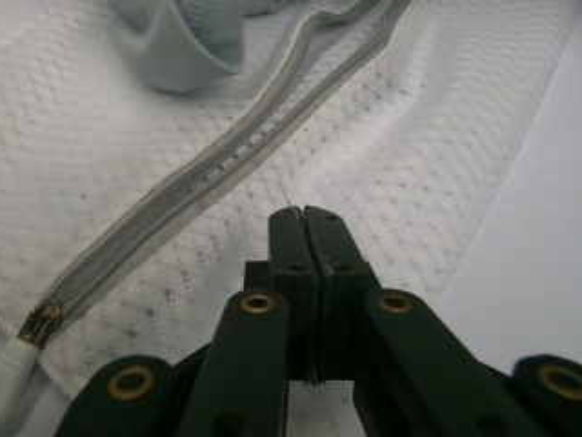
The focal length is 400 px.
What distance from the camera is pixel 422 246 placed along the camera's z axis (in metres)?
0.121

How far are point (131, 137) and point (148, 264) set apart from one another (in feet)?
0.169

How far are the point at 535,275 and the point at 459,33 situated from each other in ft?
0.357

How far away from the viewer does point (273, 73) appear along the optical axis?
14.9 centimetres

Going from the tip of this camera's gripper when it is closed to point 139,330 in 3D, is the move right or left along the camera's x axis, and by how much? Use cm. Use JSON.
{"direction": "left", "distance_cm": 3.4}

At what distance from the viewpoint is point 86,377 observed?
0.260 ft

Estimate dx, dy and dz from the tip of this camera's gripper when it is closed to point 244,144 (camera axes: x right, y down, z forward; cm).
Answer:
(-1.5, -3.0, 0.8)

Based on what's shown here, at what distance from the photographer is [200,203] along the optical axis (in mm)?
102

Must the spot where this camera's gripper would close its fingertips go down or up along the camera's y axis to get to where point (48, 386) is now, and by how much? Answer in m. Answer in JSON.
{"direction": "down", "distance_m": 0.029}

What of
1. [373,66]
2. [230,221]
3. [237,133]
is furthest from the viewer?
[373,66]

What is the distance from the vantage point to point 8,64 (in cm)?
15.0

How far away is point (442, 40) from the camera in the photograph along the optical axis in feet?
0.565

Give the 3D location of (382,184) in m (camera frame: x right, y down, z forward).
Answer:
(0.027, -0.010, 0.121)

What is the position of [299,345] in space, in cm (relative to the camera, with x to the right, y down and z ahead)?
(0.1, 2.5, 7.7)

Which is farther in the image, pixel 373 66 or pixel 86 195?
pixel 373 66

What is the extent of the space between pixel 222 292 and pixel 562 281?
9.8 centimetres

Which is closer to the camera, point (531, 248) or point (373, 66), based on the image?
point (531, 248)

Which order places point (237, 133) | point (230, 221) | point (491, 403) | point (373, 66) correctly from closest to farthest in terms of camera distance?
point (491, 403) → point (230, 221) → point (237, 133) → point (373, 66)

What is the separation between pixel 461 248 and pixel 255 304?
0.079m

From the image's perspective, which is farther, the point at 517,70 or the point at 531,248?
the point at 517,70

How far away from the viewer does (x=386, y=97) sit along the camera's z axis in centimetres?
14.9

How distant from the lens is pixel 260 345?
0.196 ft

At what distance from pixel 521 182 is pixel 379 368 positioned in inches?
4.09

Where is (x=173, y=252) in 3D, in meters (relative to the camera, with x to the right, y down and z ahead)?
(-0.028, 0.008, 0.093)

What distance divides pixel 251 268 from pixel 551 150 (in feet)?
0.388

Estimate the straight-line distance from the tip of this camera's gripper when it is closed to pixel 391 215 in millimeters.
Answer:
29

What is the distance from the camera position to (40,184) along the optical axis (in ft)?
0.368
